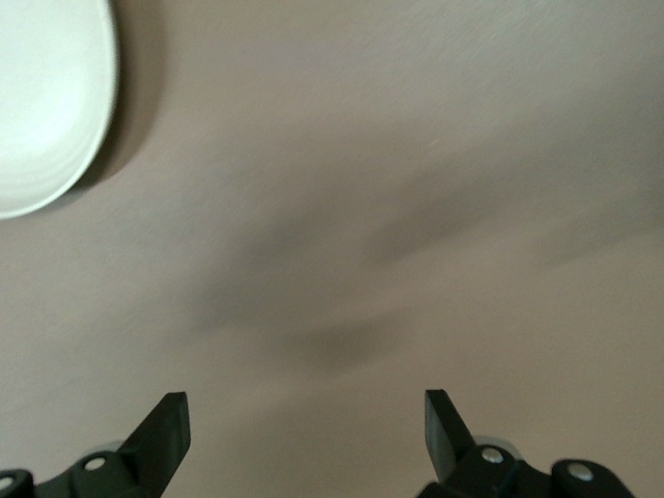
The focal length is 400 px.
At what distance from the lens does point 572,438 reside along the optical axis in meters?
0.267

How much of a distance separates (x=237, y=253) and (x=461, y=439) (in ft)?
0.571

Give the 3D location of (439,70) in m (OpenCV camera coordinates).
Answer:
(0.053, -0.091, 0.200)

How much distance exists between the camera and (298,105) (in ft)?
0.704

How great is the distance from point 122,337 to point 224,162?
15.2cm

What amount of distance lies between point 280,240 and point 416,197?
84mm

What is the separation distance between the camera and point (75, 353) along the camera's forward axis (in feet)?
0.966

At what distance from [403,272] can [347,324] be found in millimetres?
50

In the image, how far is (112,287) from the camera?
10.63 inches

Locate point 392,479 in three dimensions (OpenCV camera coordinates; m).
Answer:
(0.044, 0.172, 0.299)

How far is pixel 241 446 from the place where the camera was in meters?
0.307

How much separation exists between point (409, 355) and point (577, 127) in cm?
16.1

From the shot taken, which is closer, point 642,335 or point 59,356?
point 642,335

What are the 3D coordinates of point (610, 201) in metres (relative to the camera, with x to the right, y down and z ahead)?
(0.147, -0.026, 0.212)

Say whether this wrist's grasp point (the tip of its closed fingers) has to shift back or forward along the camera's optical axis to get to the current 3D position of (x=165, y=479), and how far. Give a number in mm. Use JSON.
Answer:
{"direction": "back", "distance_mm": 36}

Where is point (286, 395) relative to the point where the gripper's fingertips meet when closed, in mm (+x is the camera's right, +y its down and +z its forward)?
(-23, 43, 120)

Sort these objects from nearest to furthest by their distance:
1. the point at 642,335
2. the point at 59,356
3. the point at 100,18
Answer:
1. the point at 100,18
2. the point at 642,335
3. the point at 59,356

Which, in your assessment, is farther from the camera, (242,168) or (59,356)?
(59,356)

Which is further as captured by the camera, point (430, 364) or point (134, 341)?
point (134, 341)

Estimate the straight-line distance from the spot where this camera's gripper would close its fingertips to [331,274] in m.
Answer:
0.095

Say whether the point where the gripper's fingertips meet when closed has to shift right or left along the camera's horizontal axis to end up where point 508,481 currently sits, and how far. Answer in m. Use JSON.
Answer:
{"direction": "right", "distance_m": 0.052}

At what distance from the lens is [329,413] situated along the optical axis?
0.934ft

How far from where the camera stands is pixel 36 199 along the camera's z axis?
23.0 cm

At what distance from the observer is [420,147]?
8.44 inches

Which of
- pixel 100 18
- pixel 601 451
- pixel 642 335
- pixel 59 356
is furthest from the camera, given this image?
pixel 59 356

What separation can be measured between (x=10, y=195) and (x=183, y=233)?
4.05 inches

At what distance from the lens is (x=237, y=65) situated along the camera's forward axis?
21.1cm
